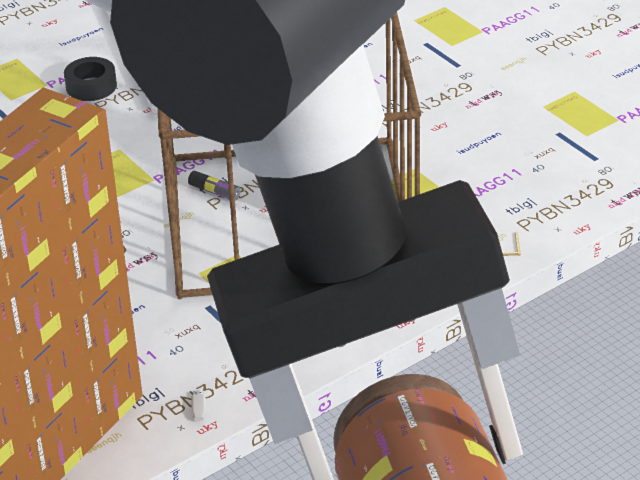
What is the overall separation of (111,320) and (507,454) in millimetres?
554

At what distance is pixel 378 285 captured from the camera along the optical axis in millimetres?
820

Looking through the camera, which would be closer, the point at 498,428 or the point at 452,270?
the point at 452,270

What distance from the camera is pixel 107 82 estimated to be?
1.809m

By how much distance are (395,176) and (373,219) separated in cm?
88.8

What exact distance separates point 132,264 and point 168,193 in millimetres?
133

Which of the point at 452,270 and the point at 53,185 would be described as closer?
the point at 452,270

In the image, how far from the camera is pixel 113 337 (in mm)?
1415

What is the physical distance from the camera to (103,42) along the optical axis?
189.4cm

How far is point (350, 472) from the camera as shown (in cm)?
92.5

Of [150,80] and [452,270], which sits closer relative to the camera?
[150,80]

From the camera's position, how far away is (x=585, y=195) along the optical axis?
167.0 cm

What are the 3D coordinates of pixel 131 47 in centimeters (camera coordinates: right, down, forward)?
(-7.8, -8.0, 75.6)

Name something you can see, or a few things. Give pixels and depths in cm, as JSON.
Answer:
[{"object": "battery", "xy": [212, 184], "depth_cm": 168.0}]

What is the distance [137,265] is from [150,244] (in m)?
0.030

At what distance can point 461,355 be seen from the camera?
9.203 ft

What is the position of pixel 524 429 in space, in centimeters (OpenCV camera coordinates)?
(30.0, 27.8, 267.8)

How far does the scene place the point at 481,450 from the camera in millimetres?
909
